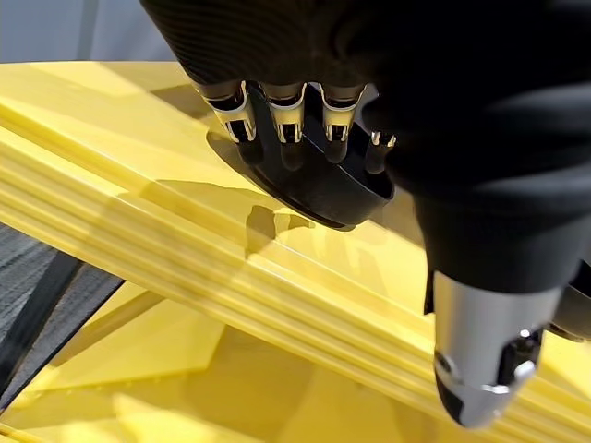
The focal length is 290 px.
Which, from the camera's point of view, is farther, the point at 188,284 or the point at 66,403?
the point at 66,403

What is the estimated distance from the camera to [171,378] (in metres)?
0.387

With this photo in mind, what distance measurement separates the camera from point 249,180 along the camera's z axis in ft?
0.654

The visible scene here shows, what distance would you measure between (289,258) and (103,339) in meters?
0.381

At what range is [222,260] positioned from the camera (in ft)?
0.445

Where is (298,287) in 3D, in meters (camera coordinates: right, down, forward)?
(-0.001, 0.024, 0.138)

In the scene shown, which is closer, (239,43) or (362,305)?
(239,43)

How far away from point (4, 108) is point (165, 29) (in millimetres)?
111

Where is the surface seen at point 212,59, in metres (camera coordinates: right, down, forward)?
(-0.024, -0.049, 0.079)

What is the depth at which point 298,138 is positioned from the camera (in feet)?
0.507

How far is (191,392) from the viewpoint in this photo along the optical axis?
0.385 meters

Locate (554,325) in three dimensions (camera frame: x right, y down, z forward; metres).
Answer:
(0.190, 0.065, 0.216)

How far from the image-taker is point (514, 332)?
0.061 m

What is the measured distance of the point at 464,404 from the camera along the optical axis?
0.072m

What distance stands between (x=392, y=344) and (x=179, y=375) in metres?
0.351

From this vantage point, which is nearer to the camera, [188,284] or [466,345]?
[466,345]

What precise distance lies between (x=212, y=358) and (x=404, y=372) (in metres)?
0.349

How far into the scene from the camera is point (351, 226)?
22.3 centimetres

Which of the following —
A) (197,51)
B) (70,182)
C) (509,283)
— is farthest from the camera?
(70,182)

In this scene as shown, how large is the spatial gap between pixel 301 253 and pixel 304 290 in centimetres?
2.5

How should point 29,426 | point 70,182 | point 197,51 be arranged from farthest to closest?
point 29,426, point 70,182, point 197,51

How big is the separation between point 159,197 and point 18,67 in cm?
11.9

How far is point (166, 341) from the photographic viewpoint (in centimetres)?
42.1
